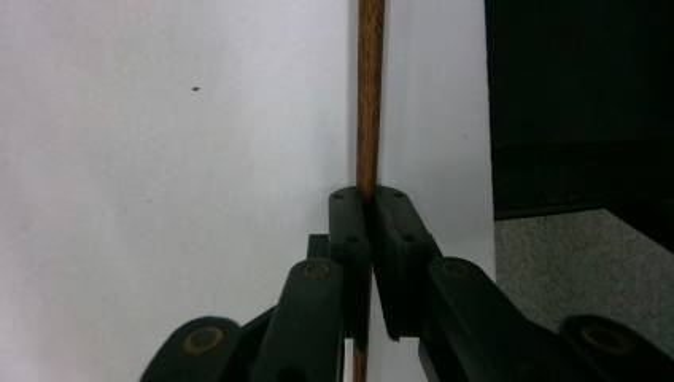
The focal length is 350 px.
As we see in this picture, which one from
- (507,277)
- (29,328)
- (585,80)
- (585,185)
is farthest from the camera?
(507,277)

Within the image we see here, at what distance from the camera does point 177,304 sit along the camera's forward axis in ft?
0.38

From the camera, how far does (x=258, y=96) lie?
97 mm

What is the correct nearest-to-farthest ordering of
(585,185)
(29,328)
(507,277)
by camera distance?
(29,328), (585,185), (507,277)

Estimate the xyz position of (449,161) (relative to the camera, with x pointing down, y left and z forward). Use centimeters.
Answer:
(-0.9, -3.4, 10.4)

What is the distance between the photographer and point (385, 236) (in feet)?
0.26

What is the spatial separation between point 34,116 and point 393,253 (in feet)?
0.35

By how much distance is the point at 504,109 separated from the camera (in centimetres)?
17.3

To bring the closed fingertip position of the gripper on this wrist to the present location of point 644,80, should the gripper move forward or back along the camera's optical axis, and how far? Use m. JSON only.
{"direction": "forward", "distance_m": 0.054}

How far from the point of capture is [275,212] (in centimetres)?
10.7

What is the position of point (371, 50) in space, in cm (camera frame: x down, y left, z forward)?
(-3.8, -0.9, 9.2)

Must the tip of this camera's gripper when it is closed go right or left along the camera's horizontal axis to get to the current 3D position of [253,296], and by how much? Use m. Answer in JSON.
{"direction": "left", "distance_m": 0.038}

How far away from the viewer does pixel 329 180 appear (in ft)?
0.34

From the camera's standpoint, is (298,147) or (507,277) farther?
(507,277)

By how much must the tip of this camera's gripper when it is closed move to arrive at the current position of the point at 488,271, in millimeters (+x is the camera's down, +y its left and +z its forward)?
(19, -41, 1)

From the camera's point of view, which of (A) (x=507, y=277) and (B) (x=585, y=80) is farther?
(A) (x=507, y=277)

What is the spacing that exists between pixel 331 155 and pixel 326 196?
0.01m

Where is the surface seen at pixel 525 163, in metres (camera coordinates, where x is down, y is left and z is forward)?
(-0.016, -0.110, 0.200)

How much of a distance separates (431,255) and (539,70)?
143 mm

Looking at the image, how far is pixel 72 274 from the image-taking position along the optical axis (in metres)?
0.11

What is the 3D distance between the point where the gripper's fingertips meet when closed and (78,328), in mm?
107

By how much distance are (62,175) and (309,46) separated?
0.08 meters

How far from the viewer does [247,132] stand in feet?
0.33

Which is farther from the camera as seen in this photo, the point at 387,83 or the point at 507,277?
the point at 507,277

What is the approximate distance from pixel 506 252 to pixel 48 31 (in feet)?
2.71

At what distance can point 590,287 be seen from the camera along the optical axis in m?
0.79

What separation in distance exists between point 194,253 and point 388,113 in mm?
75
